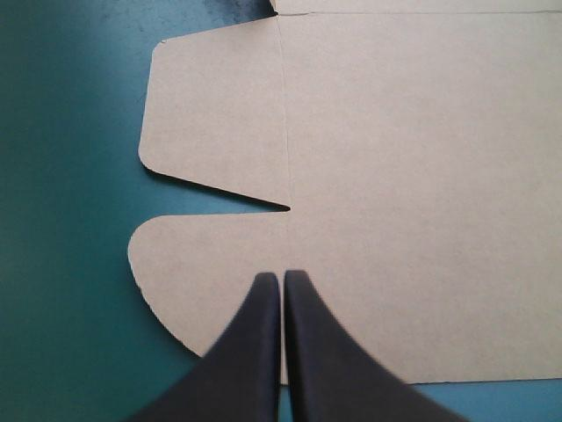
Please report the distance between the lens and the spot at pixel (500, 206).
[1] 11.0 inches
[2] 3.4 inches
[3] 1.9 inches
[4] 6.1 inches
[1] 11.0 inches
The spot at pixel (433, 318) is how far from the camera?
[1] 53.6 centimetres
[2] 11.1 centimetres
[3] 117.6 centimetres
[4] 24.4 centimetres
[4] 24.4 centimetres
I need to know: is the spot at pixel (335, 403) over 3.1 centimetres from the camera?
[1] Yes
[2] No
[1] Yes
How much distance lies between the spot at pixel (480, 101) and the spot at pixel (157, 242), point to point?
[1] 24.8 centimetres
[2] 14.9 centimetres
[1] 24.8 centimetres
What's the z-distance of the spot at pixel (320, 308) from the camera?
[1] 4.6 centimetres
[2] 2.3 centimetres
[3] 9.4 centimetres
[3] 9.4 centimetres
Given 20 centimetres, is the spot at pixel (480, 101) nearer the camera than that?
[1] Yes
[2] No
[2] No
